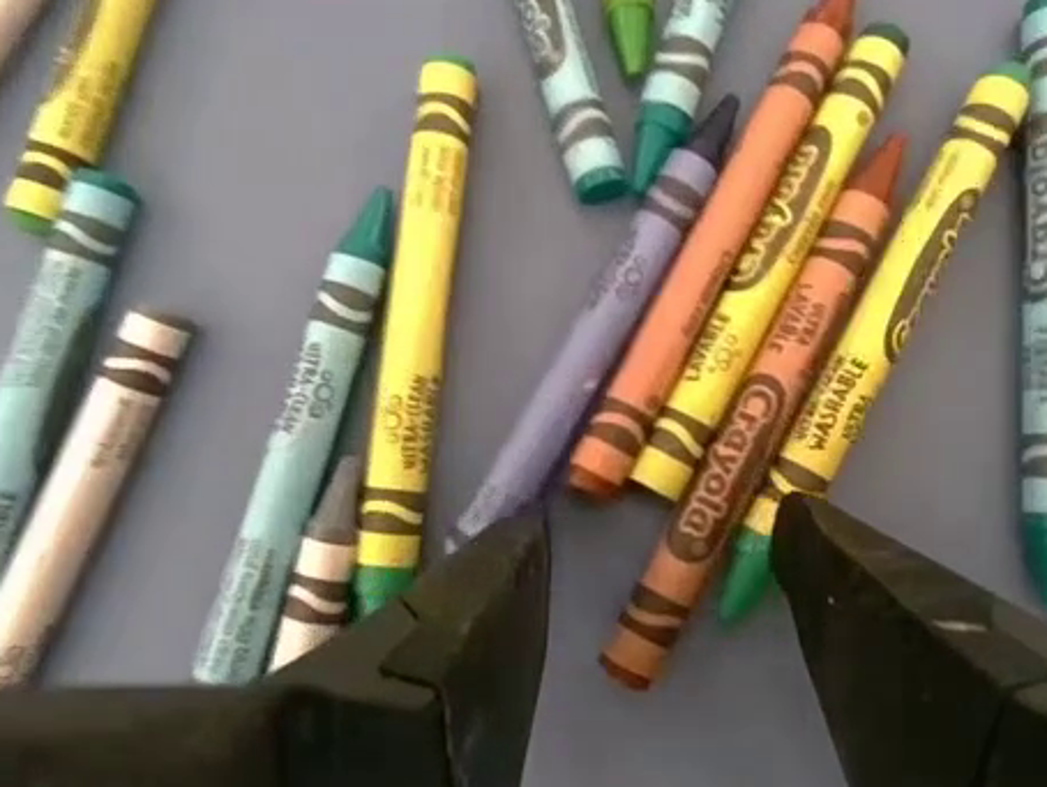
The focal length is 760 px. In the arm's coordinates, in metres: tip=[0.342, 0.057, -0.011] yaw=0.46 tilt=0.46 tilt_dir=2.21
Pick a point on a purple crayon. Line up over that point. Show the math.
Purple crayon: pixel (596, 379)
Where the gripper would land: (679, 538)
Error right in the image ~ -0.012 m
Error up in the image ~ 0.023 m
Image right, in the arm's axes = (cos(yaw), sin(yaw)) = (cos(0.46), sin(0.46)) = (0.896, 0.444)
Image up, in the arm's axes = (-sin(yaw), cos(yaw)) = (-0.444, 0.896)
Move = error right * image right + error up * image up = -0.012 * (0.896, 0.444) + 0.023 * (-0.444, 0.896) = (-0.021, 0.015) m
New position = tip + move = (0.342, 0.057) + (-0.021, 0.015) = (0.321, 0.072) m
Distance to move = sqrt((-0.021)**2 + 0.015**2) = 0.026 m
Lined up before the move (within 0.02 m)? 0.026 >= 0.02, so no
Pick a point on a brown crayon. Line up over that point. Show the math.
Brown crayon: pixel (734, 462)
Where the gripper would land: (679, 538)
Error right in the image ~ 0.008 m
Error up in the image ~ 0.011 m
Image right, in the arm's axes = (cos(yaw), sin(yaw)) = (cos(0.46), sin(0.46)) = (0.896, 0.444)
Image up, in the arm's axes = (-sin(yaw), cos(yaw)) = (-0.444, 0.896)
Move = error right * image right + error up * image up = 0.008 * (0.896, 0.444) + 0.011 * (-0.444, 0.896) = (0.002, 0.013) m
New position = tip + move = (0.342, 0.057) + (0.002, 0.013) = (0.344, 0.070) m
Distance to move = sqrt(0.002**2 + 0.013**2) = 0.013 m
Lined up before the move (within 0.02 m)? 0.013 < 0.02, so yes
